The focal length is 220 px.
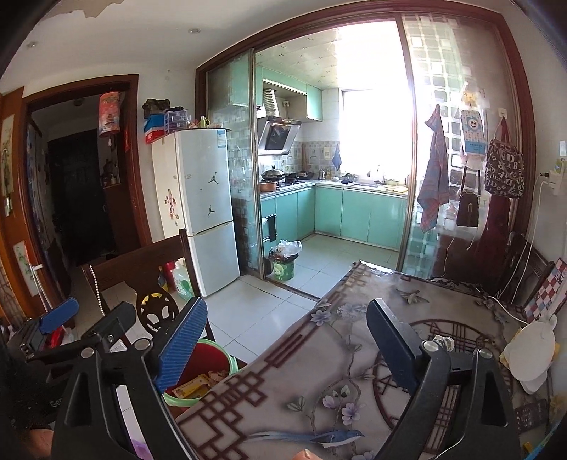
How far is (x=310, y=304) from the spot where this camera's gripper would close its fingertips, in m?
1.715

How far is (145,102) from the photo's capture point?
1.443 meters

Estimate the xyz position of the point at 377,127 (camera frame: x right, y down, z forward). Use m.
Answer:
(1.350, -1.623, 2.651)

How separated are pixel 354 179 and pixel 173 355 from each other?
3.204m

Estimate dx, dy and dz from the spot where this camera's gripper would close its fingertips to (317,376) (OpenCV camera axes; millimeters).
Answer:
(72, 264, 280)

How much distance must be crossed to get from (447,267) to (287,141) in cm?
261.2

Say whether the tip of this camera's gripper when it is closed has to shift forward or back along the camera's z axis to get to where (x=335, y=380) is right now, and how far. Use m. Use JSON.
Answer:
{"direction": "forward", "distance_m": 0.264}

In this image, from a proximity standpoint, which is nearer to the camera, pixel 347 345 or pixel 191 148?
pixel 347 345

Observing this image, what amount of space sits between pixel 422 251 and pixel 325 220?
1.983 meters

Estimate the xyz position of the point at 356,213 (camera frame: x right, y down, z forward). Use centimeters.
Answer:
(95.6, -35.3, 277.6)

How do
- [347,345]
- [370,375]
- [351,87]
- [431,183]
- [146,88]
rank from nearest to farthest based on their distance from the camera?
[370,375] → [347,345] → [431,183] → [146,88] → [351,87]

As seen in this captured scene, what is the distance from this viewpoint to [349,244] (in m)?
2.877

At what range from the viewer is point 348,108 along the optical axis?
280.7 centimetres

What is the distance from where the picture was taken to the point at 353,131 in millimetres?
2894

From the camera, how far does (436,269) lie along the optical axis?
1113 mm

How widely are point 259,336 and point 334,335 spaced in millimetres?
1059

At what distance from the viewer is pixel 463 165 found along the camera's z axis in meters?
0.821

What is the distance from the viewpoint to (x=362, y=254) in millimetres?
2546

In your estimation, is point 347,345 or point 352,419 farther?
point 347,345

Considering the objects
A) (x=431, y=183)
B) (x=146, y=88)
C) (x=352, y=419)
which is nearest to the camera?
(x=352, y=419)

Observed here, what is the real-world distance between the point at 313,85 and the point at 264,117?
110.1cm

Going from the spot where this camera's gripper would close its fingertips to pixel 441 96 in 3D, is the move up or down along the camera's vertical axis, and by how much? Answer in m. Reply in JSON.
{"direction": "up", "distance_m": 0.817}

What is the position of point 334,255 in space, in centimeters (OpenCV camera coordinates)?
(60.6, 19.0, 257.2)

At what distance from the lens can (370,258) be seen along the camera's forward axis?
2.454 metres

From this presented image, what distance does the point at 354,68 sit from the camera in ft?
6.278

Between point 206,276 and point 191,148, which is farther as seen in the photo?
point 206,276

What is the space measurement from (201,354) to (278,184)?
2.305 metres
